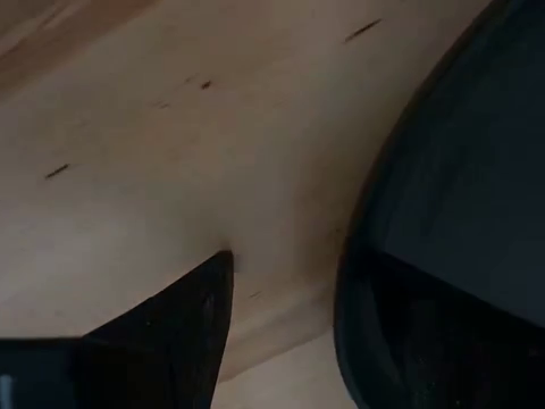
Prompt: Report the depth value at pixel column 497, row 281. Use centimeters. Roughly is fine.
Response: 12

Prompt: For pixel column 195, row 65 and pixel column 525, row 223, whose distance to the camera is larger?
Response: pixel column 525, row 223

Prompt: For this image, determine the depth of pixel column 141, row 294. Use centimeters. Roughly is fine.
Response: 10

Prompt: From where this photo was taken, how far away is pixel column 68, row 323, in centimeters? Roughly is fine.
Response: 10

